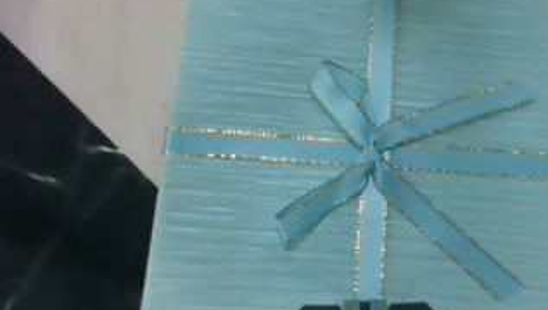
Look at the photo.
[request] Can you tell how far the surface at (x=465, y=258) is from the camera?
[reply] Looks like 27.8 cm.
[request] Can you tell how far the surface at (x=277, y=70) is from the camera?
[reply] Looks like 28.9 cm.
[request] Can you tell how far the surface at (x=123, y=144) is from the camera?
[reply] Looks like 37.2 cm.
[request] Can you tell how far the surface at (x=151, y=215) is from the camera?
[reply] Looks like 37.0 cm.
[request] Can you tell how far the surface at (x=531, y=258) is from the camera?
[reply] Looks like 27.6 cm.
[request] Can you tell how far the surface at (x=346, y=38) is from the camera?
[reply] Looks like 29.1 cm.
